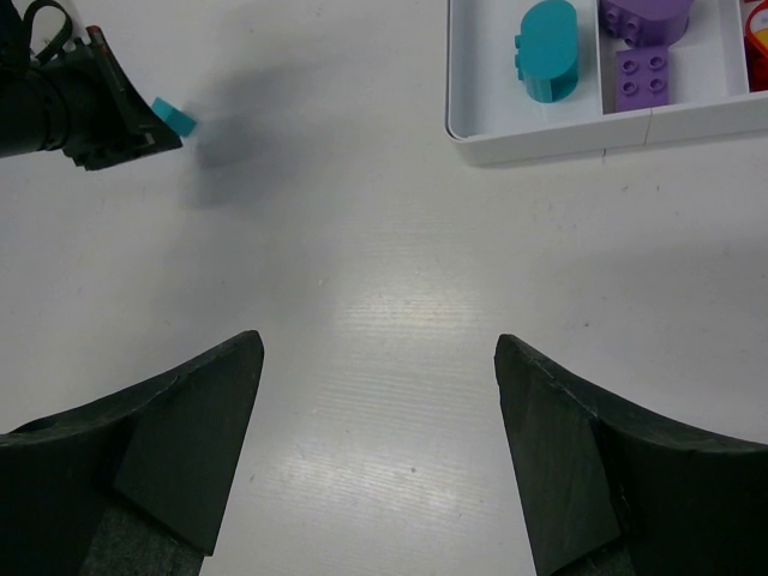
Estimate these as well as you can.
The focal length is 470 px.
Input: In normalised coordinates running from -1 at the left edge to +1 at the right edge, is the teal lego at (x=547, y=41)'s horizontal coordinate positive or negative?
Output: positive
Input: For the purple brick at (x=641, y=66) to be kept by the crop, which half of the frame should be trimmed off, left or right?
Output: left
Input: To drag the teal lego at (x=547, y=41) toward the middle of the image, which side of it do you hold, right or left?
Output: left
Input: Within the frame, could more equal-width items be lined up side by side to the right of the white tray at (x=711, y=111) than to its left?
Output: no
